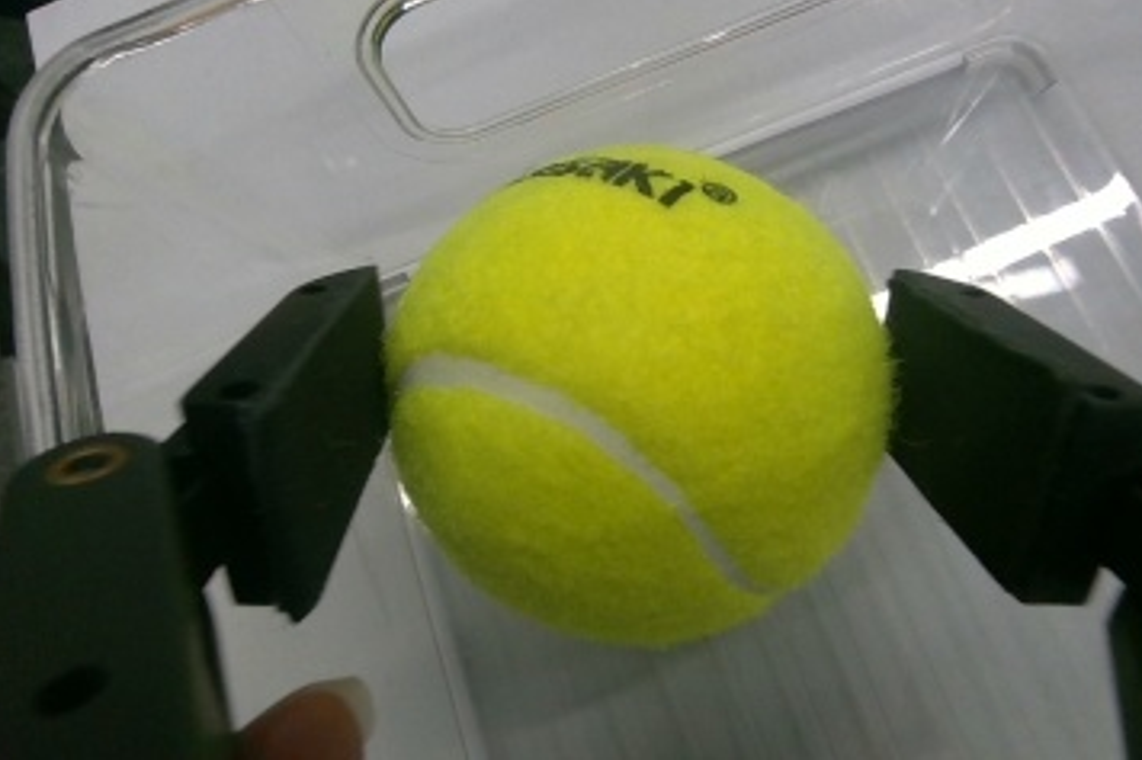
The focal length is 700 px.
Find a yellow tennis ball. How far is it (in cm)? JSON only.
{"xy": [639, 389], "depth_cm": 7.5}
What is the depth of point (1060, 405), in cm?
7.3
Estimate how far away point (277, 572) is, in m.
0.08
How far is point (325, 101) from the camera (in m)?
0.17
